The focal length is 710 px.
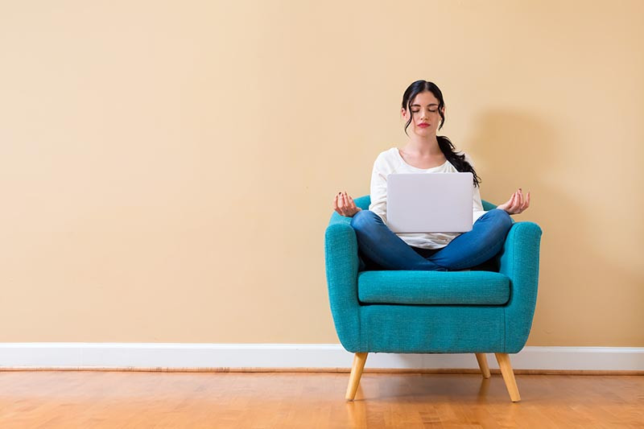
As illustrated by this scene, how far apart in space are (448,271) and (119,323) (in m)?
1.55

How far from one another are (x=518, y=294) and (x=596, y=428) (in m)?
0.54

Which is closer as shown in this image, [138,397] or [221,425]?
[221,425]

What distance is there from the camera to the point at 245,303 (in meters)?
3.24

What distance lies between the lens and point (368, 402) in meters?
2.52

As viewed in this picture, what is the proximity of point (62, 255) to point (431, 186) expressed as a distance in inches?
68.8

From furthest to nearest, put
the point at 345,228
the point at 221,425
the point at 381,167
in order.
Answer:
the point at 381,167 → the point at 345,228 → the point at 221,425

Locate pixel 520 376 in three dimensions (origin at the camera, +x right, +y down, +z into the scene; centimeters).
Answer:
(87, 71, 311)

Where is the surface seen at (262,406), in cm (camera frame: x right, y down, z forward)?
(-21, 66, 245)

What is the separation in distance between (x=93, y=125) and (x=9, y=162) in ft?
1.42

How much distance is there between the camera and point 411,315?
248 centimetres

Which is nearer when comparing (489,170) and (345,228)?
(345,228)

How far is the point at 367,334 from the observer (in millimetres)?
2504

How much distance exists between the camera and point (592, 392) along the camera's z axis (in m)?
2.73

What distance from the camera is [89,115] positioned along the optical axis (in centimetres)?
329

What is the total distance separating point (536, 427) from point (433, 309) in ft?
1.75

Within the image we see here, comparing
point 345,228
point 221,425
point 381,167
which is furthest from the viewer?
point 381,167

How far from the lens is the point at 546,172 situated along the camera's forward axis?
127 inches

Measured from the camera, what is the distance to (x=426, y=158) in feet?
10.1

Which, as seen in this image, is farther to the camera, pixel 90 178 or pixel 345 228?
pixel 90 178

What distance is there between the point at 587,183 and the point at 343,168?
3.64ft

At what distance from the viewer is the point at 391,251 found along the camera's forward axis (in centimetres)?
262

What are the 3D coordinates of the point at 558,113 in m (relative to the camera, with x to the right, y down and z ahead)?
(1.07, -0.46, 3.23)
